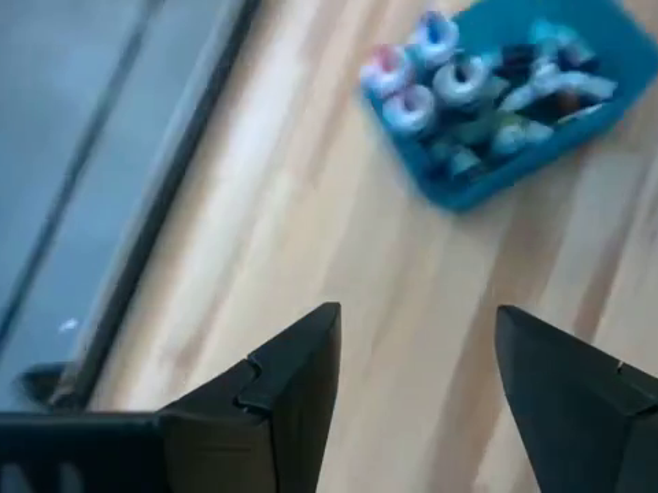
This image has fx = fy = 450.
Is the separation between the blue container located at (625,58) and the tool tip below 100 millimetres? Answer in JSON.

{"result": false}

